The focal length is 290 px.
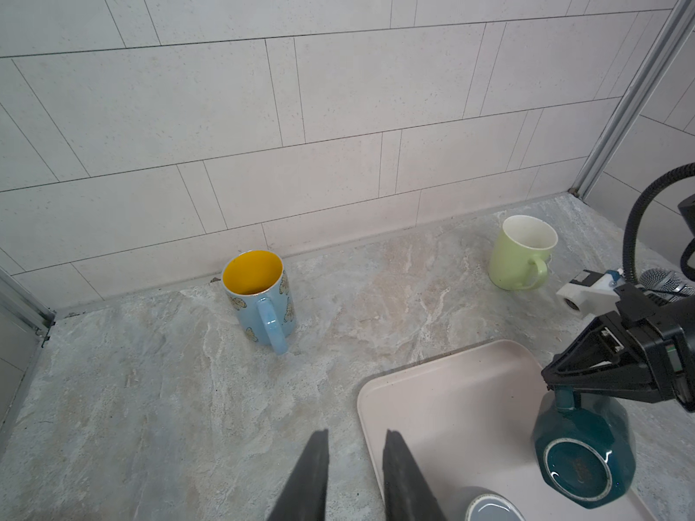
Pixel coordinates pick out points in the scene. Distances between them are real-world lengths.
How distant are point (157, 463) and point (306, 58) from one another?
1.719 feet

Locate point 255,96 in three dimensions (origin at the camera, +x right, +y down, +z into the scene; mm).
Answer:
(-129, -216, 427)

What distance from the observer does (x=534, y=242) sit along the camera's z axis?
1.627 feet

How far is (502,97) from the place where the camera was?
1.795ft

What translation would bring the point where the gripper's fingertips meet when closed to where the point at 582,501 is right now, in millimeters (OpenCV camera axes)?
(207, 143, 150)

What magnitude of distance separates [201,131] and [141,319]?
303mm

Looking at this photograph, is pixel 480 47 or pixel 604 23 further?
pixel 604 23

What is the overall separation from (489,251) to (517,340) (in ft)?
0.648

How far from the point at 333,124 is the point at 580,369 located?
44.7cm

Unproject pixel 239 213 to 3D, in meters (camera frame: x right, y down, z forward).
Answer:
(-0.191, -0.076, 0.527)

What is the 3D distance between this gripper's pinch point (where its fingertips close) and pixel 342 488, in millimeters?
298

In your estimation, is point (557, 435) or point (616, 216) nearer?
point (557, 435)

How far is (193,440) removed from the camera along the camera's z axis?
361 mm

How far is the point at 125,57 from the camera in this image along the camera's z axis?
361 millimetres

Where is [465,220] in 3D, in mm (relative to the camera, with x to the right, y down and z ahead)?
(270, -82, 661)

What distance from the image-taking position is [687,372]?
0.227 m

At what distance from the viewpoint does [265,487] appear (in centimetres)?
32.4

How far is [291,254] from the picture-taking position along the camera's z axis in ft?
2.039

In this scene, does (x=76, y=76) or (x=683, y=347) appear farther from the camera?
(x=76, y=76)

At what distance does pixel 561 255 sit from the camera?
0.579 m

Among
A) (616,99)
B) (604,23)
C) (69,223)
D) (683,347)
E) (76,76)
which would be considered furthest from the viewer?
(616,99)

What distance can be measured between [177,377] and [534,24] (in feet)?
2.475

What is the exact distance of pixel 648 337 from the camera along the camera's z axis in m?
0.227

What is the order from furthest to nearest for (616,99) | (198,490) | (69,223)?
(616,99) → (69,223) → (198,490)

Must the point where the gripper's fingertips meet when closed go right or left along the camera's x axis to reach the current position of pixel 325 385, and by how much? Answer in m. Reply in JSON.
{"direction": "left", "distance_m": 0.032}

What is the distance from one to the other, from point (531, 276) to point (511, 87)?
12.95 inches

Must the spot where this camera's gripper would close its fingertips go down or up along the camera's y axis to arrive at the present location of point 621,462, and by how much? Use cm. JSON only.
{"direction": "down", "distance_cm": 9.9}
